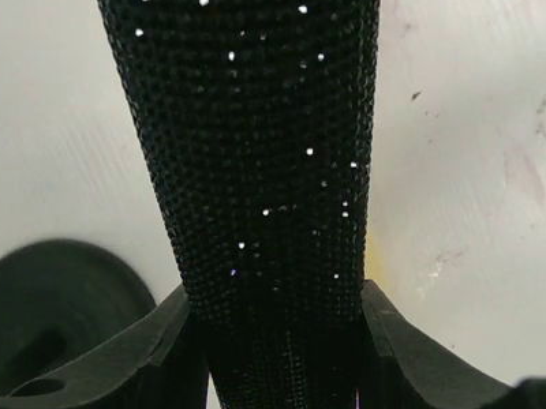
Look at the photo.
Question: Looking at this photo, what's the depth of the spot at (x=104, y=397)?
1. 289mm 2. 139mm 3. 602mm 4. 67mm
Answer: 4

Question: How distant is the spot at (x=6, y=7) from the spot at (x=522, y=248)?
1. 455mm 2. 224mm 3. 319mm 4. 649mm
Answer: 3

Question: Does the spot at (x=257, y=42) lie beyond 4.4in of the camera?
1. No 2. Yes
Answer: 1

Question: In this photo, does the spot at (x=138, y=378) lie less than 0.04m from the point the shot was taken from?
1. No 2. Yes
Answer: 1

